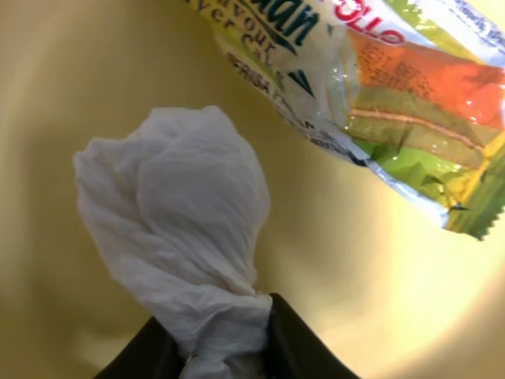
Operator: where's the wrapper from the tool tip, lateral vertical and depth
Options: 5.0 cm right / 5.8 cm up / 2.5 cm forward | 5.0 cm left / 5.8 cm up / 2.5 cm forward | 5.0 cm left / 5.8 cm down / 2.5 cm forward | 5.0 cm right / 5.8 cm down / 2.5 cm forward
Robot: 5.0 cm right / 5.8 cm up / 2.5 cm forward
Operator: where's the yellow plate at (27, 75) from the tool tip, lateral vertical and depth
Options: 4.5 cm left / 6.1 cm down / 1.4 cm forward | 4.5 cm right / 6.1 cm down / 1.4 cm forward | 4.5 cm right / 6.1 cm up / 1.4 cm forward | 4.5 cm left / 6.1 cm up / 1.4 cm forward
Robot: 4.5 cm left / 6.1 cm up / 1.4 cm forward
